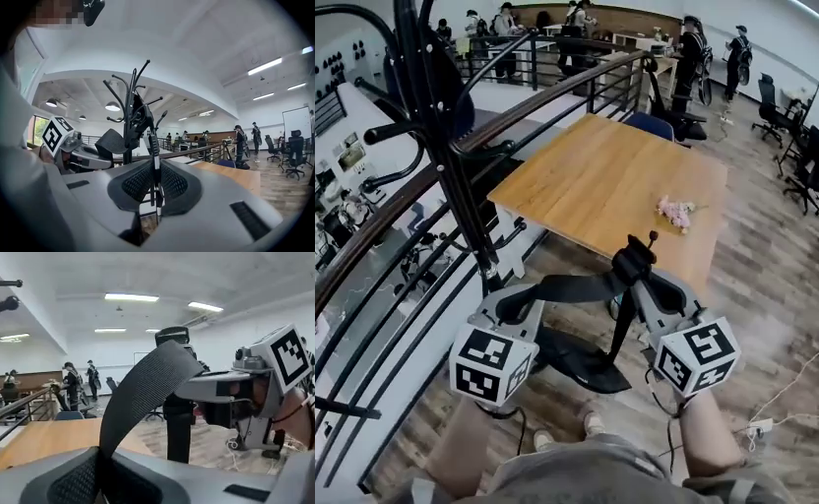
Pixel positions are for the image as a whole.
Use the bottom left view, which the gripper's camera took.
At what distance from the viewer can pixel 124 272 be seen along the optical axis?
2781mm

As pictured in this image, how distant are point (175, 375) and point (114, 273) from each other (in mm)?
3714

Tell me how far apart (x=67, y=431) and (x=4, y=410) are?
23.69 inches

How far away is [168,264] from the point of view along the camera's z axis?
286.6cm

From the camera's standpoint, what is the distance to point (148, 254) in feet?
7.99

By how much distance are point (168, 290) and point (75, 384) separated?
3769mm

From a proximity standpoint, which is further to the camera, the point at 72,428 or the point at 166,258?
the point at 166,258

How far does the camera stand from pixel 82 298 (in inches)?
126.92

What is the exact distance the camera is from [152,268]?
2.89 meters

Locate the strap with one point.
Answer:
(143, 387)

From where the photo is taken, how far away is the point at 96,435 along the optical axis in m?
0.96

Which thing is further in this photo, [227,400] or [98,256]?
[98,256]

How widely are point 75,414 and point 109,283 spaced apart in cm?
330.4

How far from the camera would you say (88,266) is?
225.7cm

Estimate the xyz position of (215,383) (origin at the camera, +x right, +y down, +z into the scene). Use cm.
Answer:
(7.1, 0.7, 18.0)

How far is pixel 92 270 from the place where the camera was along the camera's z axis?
2.40 meters

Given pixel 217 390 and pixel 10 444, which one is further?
pixel 10 444

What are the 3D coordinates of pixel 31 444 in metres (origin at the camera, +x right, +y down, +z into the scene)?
(-0.822, 0.490, 0.638)
